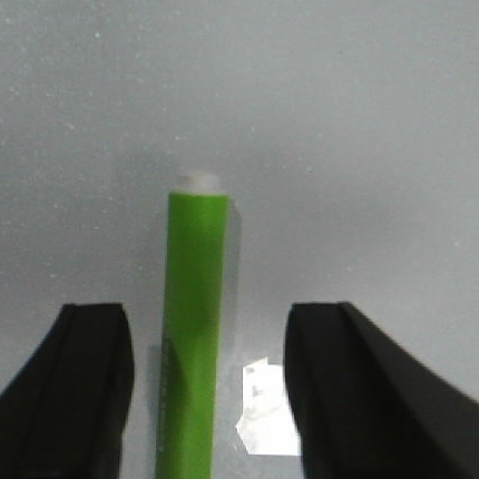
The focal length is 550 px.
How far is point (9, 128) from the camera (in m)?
0.15
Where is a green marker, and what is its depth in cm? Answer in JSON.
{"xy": [195, 322], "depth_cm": 14.0}
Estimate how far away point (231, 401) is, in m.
0.16
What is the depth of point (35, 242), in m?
0.16
